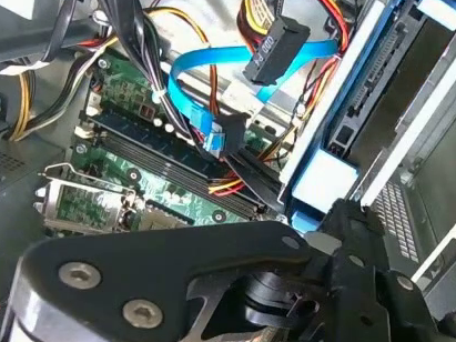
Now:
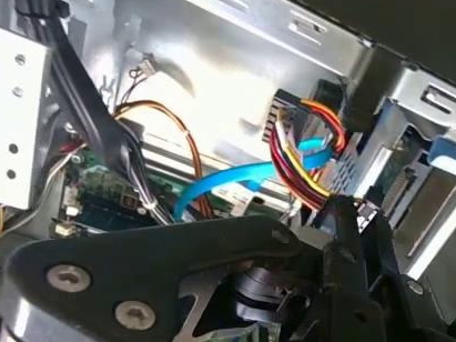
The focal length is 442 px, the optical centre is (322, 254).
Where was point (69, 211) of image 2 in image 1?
[89, 111]
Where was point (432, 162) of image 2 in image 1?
[421, 7]
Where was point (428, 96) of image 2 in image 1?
out of view
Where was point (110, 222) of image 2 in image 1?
[126, 127]
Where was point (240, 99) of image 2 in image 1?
hidden
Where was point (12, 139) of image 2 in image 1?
out of view
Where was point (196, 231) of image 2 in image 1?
on the gripper
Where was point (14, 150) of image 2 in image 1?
out of view
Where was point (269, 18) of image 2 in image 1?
out of view
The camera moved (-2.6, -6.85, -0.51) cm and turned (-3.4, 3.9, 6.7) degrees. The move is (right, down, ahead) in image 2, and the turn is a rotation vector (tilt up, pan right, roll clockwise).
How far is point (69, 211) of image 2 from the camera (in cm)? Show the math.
In image 1: (89, 111)
Lens distortion: small
With the camera's turn undone = (89, 111) rotated by (3.4, -3.9, -6.7) degrees = (26, 107)
Shift in y = 107 - 211 = -104 px
Pixels from centre = 107 - 254 = -147 px
Depth = (focal length × move down - pixels from centre × move ahead) / shift = (442 × (-6.85) - (-147) × (-0.51)) / (-104) = (-3027.7 - 74.97) / (-104) = -3102.67 / (-104) = 29.8 cm
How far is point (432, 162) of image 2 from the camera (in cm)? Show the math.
In image 1: (421, 7)
Lens distortion: small
With the camera's turn undone = (421, 7) rotated by (3.4, -3.9, -6.7) degrees = (361, -34)
Shift in y = -34 - 162 = -196 px
Pixels from centre = -34 - 254 = -288 px
Depth = (focal length × move down - pixels from centre × move ahead) / shift = (442 × (-6.85) - (-288) × (-0.51)) / (-196) = (-3027.7 - 146.88) / (-196) = -3174.58 / (-196) = 16.2 cm
